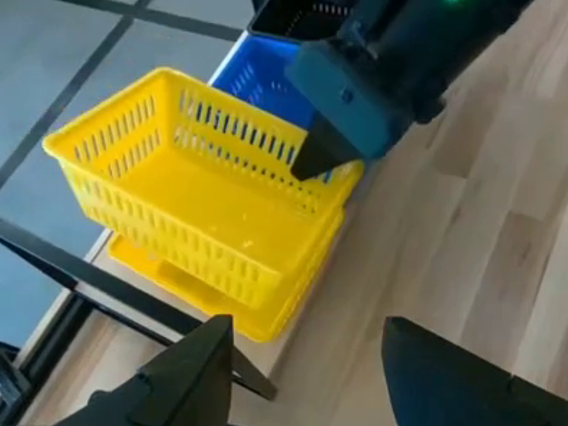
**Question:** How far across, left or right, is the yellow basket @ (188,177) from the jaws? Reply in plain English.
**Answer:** 8.2 cm to the left to line up with the yellow basket @ (188,177).

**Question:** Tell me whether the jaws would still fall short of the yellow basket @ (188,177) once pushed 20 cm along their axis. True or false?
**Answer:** True.

